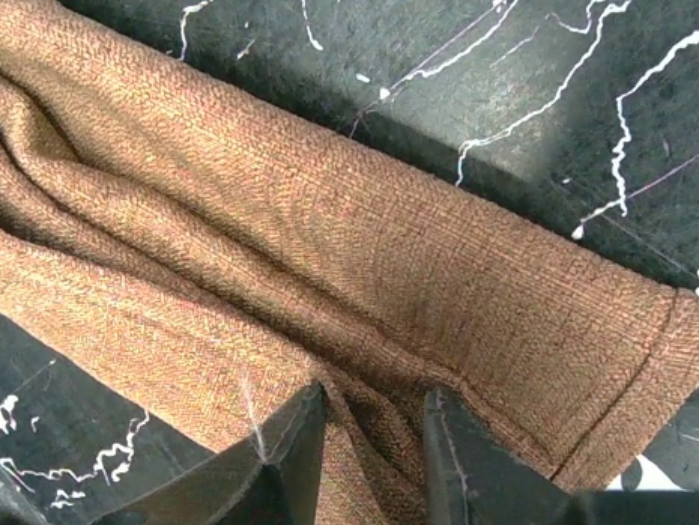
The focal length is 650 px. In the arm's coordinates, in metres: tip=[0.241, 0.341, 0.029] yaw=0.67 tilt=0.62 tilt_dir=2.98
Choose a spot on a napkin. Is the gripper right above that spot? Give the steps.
Napkin: pixel (217, 241)
Going straight down, the gripper lands at: (369, 399)
Offset right in the picture ≈ -0.037 m
Offset up in the picture ≈ 0.033 m
Picture right, in the arm's axes = (cos(yaw), sin(yaw)) = (cos(0.67), sin(0.67)) = (0.784, 0.621)
Picture up, in the arm's axes = (-sin(yaw), cos(yaw)) = (-0.621, 0.784)
Move = offset right × picture right + offset up × picture up = -0.037 × (0.784, 0.621) + 0.033 × (-0.621, 0.784) = (-0.050, 0.003) m
Goal = tip + move = (0.241, 0.341) + (-0.050, 0.003) = (0.191, 0.344) m
Distance to move = √((-0.050)² + 0.003²) = 0.050 m
Lined up (within 0.02 m)? 0.050 ≥ 0.02, so no
